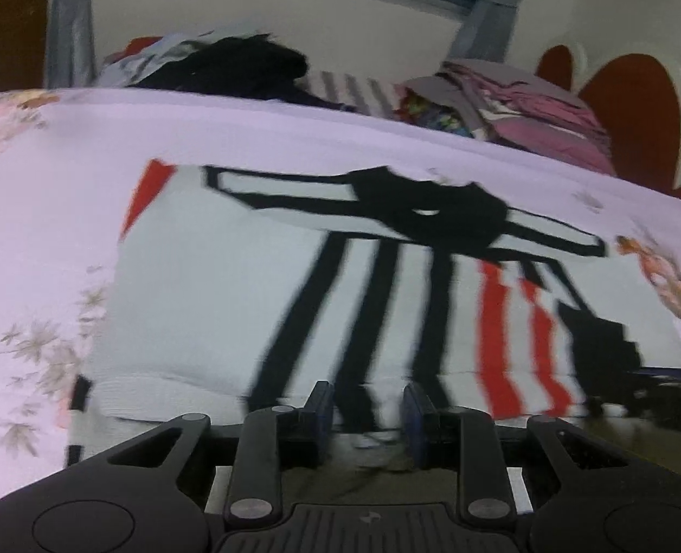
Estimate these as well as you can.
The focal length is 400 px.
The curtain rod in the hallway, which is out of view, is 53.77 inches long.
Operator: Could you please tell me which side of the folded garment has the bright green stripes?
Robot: The garment has no green stripes; the brightly coloured ones are red, towards the right.
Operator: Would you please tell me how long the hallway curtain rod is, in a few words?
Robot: 53.77 inches
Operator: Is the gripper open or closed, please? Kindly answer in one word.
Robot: Open
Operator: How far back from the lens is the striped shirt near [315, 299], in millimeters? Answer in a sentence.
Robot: I'd estimate 233 millimeters.
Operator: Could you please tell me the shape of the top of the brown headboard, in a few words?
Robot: Rounded, like arches
